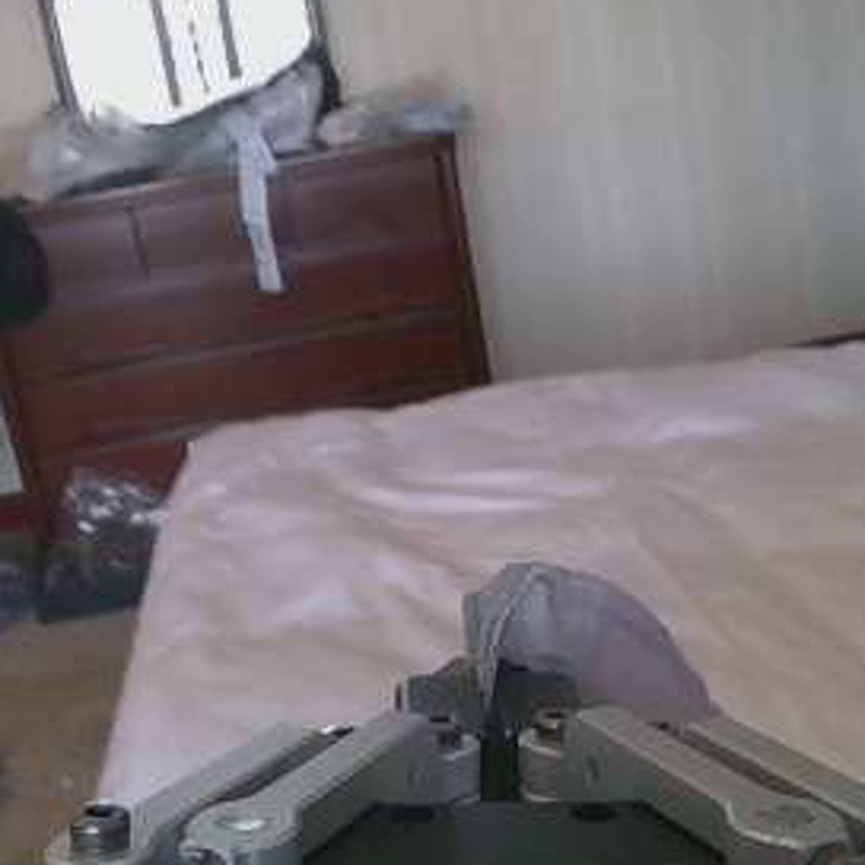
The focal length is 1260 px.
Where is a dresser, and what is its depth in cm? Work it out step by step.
Location: (249, 297)
Opposite edges: (0, 379), (476, 291)
Size in pixels = sqrt((476 - 0)^2 + (379 - 291)^2) = 484 px
Actual size ≈ 115.5 cm
Distance from the camera = focal length * actual size / size in pixels = 1260 * 115.5 / 484 = 300.7 cm
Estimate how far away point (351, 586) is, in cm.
105.5
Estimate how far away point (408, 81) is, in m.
3.369
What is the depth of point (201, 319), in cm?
297.8
